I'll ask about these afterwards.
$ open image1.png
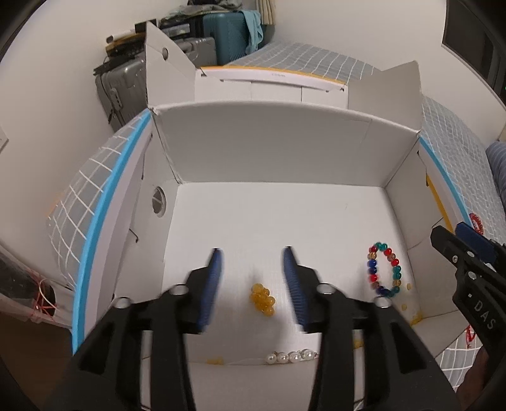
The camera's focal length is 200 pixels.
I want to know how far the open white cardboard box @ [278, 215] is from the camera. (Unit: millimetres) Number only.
234
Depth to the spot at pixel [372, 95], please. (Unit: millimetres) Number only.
270
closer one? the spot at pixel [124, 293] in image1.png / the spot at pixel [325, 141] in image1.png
spot at pixel [124, 293] in image1.png
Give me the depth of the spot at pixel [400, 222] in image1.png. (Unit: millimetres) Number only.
229
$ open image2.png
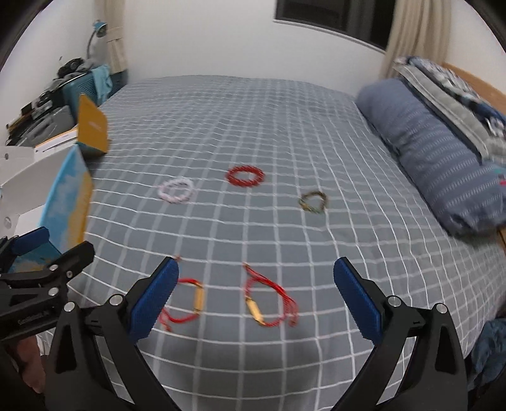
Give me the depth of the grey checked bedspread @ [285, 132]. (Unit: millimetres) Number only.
600
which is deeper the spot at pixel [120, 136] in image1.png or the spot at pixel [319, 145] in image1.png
spot at pixel [319, 145] in image1.png
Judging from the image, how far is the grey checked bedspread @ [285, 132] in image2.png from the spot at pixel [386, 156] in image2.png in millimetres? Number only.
390
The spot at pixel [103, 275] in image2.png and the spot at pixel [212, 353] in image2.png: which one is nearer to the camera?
spot at pixel [212, 353] in image2.png
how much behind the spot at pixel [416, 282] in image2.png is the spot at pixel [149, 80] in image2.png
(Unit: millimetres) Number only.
632
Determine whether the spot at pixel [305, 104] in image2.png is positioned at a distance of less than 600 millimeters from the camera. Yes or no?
no
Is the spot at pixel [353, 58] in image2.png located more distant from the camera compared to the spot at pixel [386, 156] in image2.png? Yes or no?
yes
